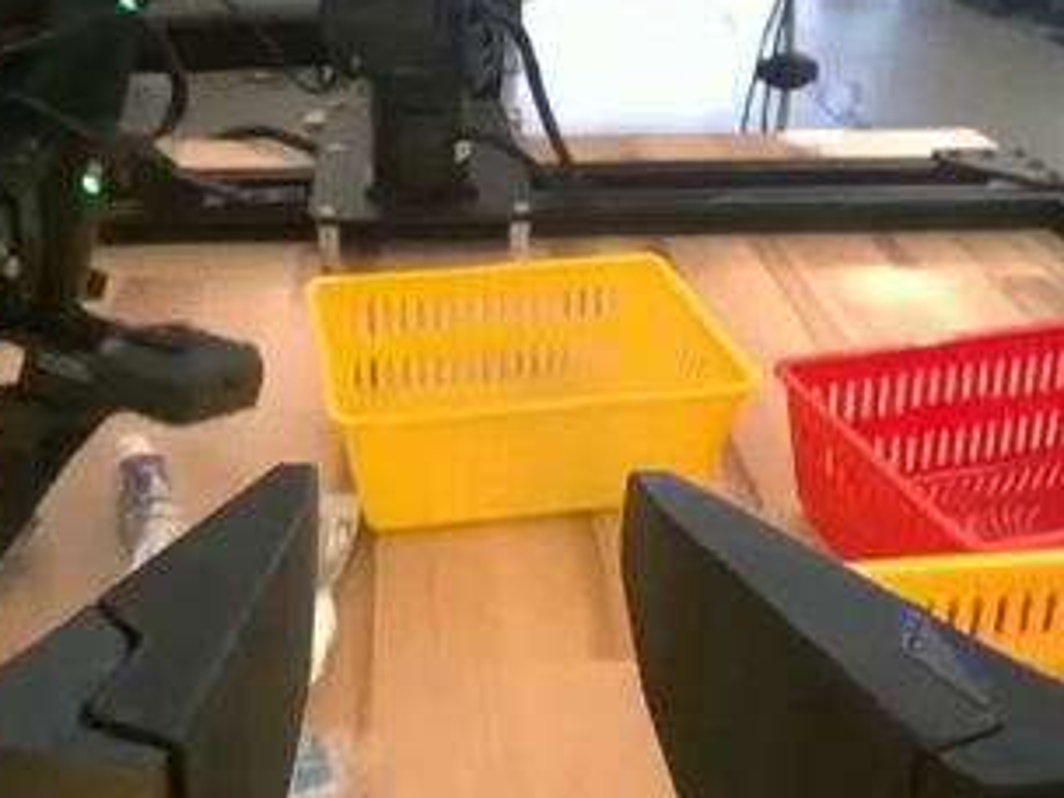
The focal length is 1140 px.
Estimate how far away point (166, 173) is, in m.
0.639
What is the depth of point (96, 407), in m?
0.344
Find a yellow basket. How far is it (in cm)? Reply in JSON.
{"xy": [491, 435], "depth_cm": 39.8}
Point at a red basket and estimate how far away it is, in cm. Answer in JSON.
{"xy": [1037, 435], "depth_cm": 43.4}
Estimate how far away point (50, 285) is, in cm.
35.3
